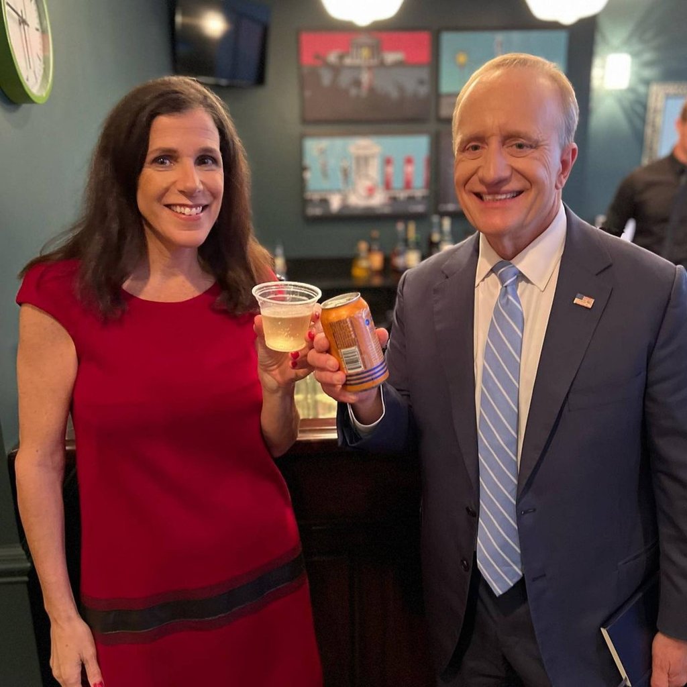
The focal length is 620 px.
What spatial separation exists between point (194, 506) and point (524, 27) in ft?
15.1

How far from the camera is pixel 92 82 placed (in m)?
2.58

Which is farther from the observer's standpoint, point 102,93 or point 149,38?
point 149,38

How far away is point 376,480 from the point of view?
5.62 feet

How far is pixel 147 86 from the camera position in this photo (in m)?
1.29

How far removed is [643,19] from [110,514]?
5.40 m

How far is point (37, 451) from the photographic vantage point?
1250 mm

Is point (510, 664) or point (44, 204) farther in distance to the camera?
point (44, 204)

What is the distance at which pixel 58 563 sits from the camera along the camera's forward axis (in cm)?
130

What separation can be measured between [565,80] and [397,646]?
5.14 ft

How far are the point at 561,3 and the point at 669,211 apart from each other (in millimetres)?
1267

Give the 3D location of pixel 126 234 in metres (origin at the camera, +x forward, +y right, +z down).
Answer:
(1.34, -0.47, -0.23)

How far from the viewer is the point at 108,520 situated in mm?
1300

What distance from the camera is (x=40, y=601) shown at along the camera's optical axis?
1.55m

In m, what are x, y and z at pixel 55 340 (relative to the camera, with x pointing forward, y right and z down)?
(1.24, -0.57, -0.01)

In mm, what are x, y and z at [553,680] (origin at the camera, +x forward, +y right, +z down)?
(1236, 415, 668)

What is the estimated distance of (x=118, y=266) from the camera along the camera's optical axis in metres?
1.31

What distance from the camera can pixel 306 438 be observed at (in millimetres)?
1627

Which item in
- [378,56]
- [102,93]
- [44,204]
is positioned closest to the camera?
[44,204]

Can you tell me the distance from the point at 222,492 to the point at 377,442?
1.18 feet

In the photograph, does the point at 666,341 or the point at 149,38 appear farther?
the point at 149,38

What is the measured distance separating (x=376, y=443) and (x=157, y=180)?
0.70 m

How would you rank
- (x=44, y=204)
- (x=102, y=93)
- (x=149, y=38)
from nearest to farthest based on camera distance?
(x=44, y=204)
(x=102, y=93)
(x=149, y=38)
